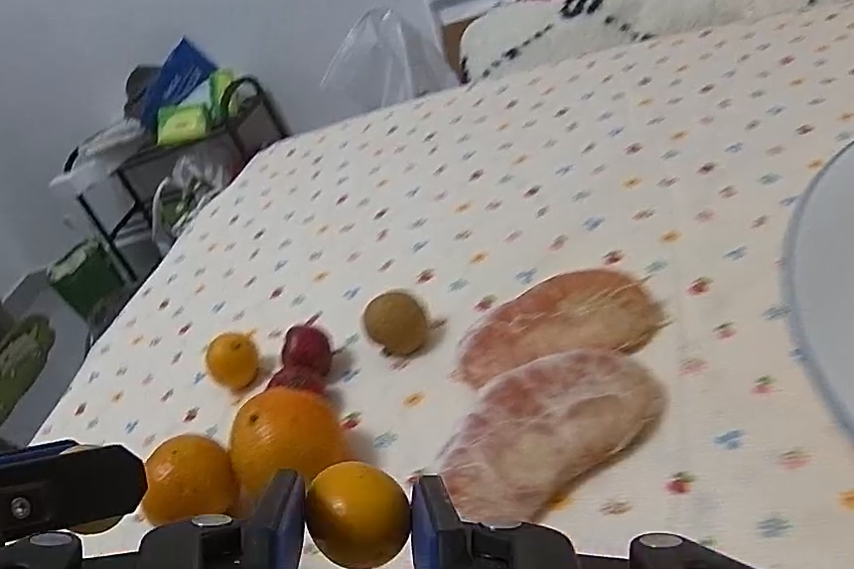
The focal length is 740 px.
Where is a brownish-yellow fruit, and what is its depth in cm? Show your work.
Location: (393, 317)
Edges: (376, 297), (418, 350)
Span in the image = √((418 - 376)² + (350 - 297)²) = 68 px
Physical span ≈ 2.7 cm
Depth = focal length × physical span / span in the image = 740 × 2.7 / 68 = 29.4 cm
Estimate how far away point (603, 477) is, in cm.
21.4
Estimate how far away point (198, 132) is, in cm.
181.4
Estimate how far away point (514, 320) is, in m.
0.26
